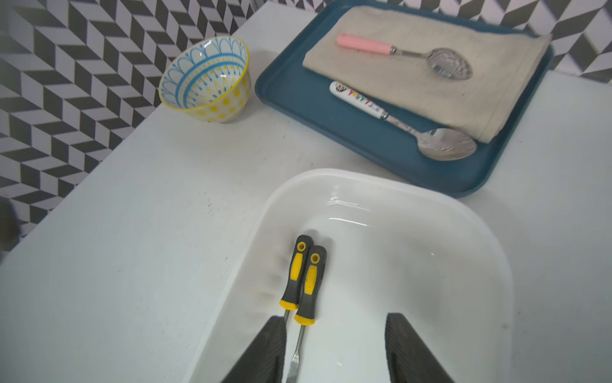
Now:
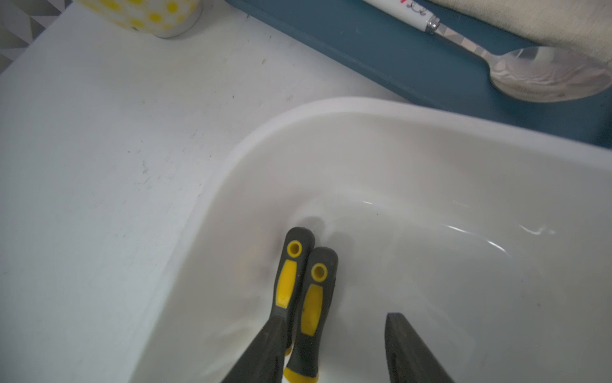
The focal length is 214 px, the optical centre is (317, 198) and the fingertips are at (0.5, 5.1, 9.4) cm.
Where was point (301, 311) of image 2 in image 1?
[305, 281]
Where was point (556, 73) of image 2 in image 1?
[451, 144]
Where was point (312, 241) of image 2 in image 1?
[312, 242]
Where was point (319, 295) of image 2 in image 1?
[315, 271]
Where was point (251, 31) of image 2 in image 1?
[276, 118]
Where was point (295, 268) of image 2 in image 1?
[301, 257]
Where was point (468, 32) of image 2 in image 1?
[404, 119]
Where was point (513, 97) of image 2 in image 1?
[431, 157]
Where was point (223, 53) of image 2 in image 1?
[259, 132]
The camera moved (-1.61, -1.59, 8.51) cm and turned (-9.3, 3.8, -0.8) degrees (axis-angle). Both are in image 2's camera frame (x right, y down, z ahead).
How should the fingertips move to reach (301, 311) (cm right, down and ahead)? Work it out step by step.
Same point in image 1: (305, 281)
Lens distortion: small
With the camera's turn undone = (305, 281) rotated by (9.3, -3.8, 0.8) degrees = (291, 243)
Parallax in y = 243 - 311 = -68 px
Pixels from centre = 243 - 198 = 45 px
Depth = (focal length × move down - pixels from centre × move ahead) / parallax = (214 × (-1.59) - 45 × 8.51) / (-68) = (-340.26 - 382.95) / (-68) = -723.21 / (-68) = 10.6 cm
Right of the camera ≈ -0.8 cm
Down from the camera ≈ 5.2 cm
From the fingertips = (right, down, depth) - fingertips = (-0.8, 5.2, 10.6) - (0.5, 5.1, 9.4) = (-1.3, 0.1, 1.2) cm
Would the fingertips close on that exact spot? maybe
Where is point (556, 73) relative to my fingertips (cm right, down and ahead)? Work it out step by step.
Same point in image 1: (451, 144)
Lens distortion: small
With the camera's turn undone = (451, 144) rotated by (9.3, -3.8, 0.8) degrees = (440, 110)
Parallax in x = 440 - 556 = -116 px
Pixels from centre = 440 - 317 = 123 px
Depth = (focal length × move right - pixels from centre × move ahead) / parallax = (214 × (-1.61) - 123 × 8.51) / (-116) = (-344.54 - 1046.73) / (-116) = -1391.27 / (-116) = 12.0 cm
Right of the camera ≈ 13.4 cm
Down from the camera ≈ -6.6 cm
From the fingertips = (right, down, depth) - fingertips = (13.4, -6.6, 12.0) - (0.5, 5.1, 9.4) = (12.9, -11.7, 2.6) cm
Would the fingertips close on that exact spot? no
